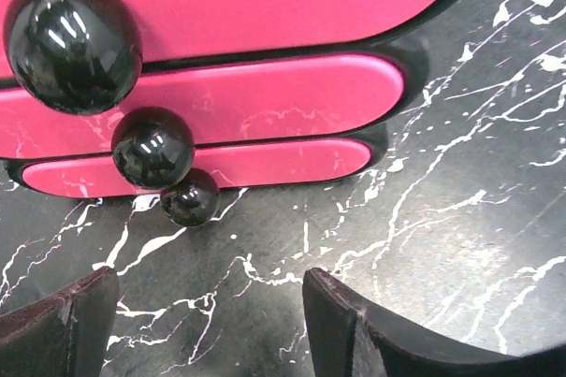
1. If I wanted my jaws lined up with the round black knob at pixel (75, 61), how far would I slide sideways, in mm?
Left: 25 mm
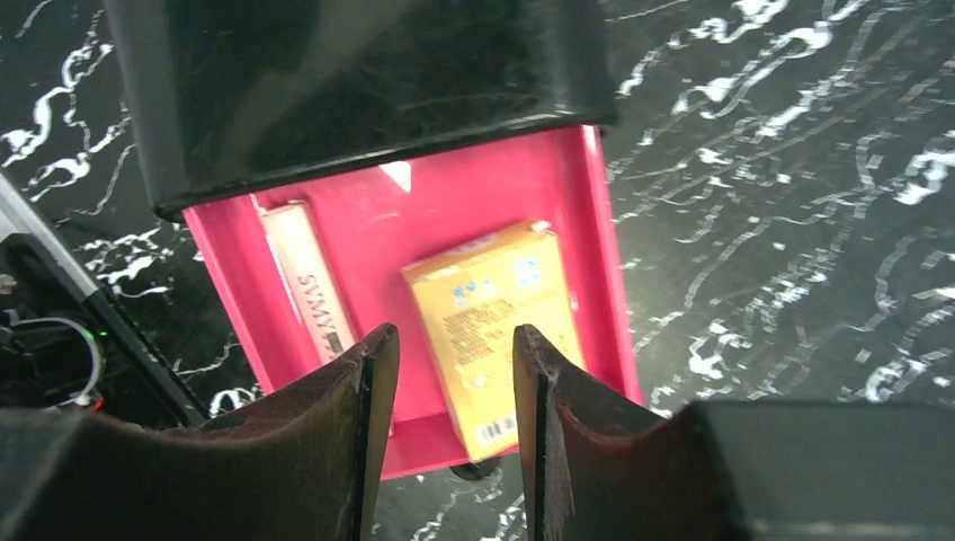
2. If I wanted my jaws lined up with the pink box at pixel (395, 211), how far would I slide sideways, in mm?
Left: 29 mm
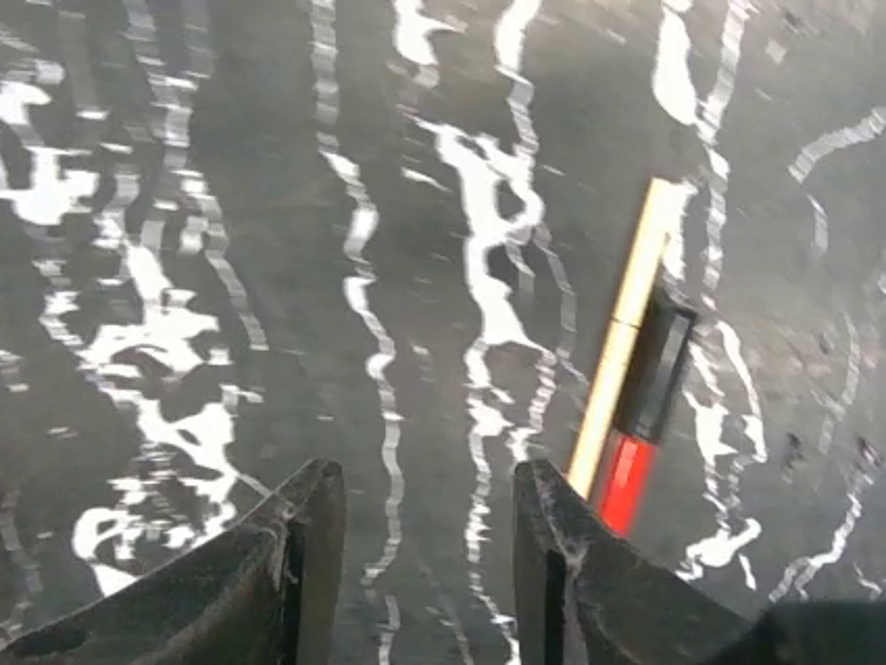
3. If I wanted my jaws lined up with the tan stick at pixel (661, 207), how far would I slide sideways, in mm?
Right: 61 mm
